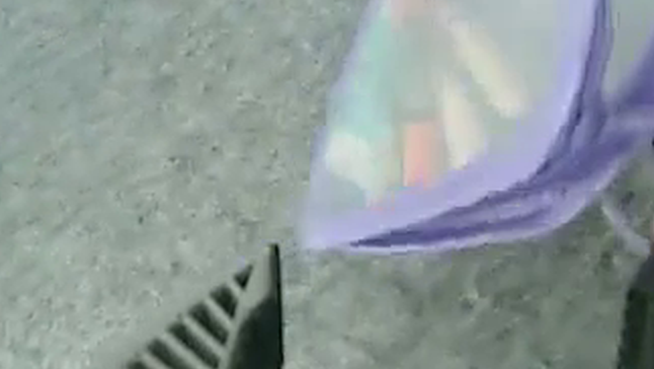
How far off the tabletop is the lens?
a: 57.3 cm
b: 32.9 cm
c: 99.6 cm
b
